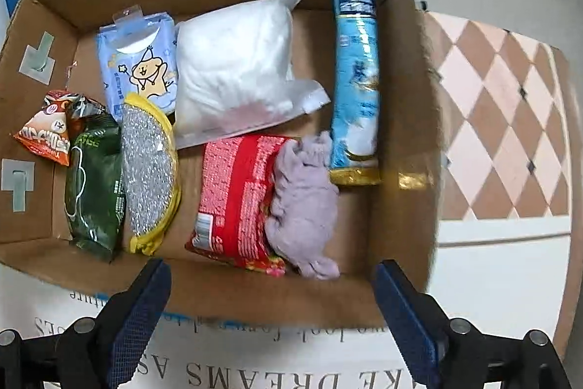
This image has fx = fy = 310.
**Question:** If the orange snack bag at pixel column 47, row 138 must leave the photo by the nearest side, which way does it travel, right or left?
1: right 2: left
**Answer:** 2: left

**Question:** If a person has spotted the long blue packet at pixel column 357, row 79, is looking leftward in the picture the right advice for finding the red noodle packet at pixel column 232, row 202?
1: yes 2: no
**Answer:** 1: yes

